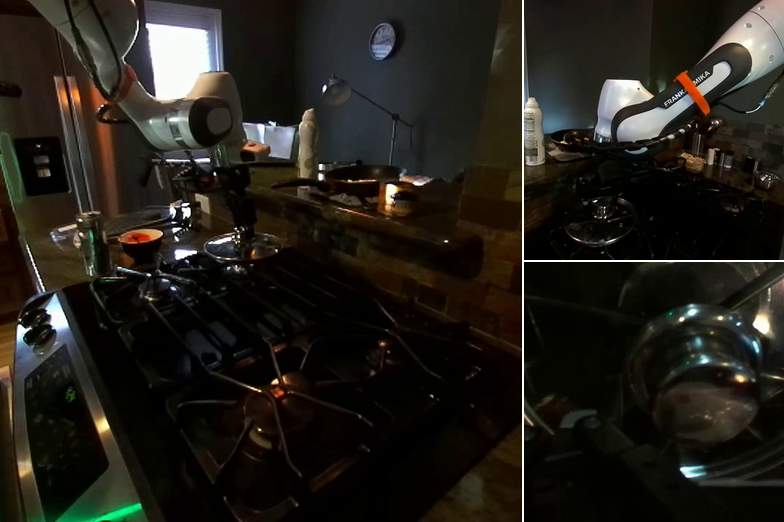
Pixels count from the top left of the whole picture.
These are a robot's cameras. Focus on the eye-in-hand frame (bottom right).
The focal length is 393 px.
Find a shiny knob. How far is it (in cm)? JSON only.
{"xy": [700, 376], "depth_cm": 15.1}
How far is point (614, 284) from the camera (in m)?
0.23
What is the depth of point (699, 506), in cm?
7.8
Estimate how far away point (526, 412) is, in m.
0.20
